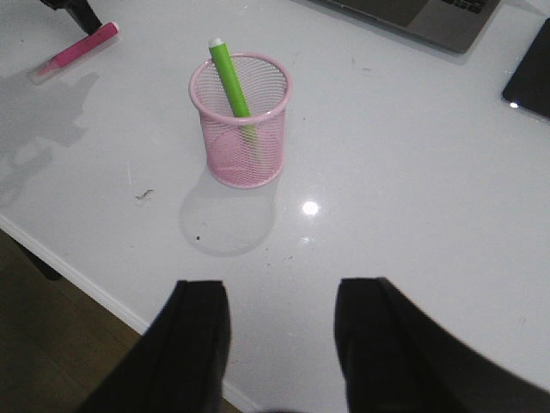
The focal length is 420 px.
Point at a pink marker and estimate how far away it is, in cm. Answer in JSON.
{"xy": [106, 32], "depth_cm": 55.0}
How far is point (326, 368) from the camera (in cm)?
33.0
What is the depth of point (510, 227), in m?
0.404
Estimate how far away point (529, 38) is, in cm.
57.4
